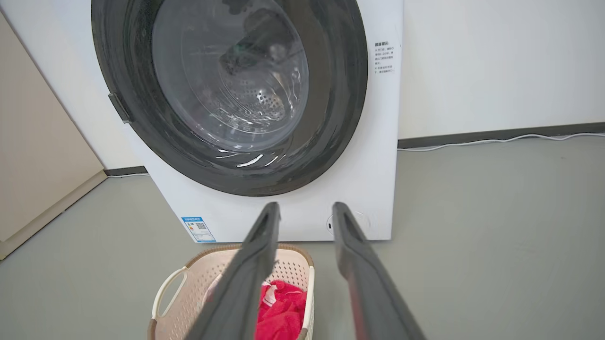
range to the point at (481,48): 29.1 inches
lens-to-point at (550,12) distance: 25.6 inches
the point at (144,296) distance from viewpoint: 25.1 inches
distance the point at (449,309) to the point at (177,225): 34.0 inches
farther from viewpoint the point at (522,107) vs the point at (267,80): The point at (522,107)
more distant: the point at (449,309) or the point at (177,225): The point at (177,225)
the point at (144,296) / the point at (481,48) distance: 50.8 inches
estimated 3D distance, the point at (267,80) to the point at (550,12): 35.7 inches
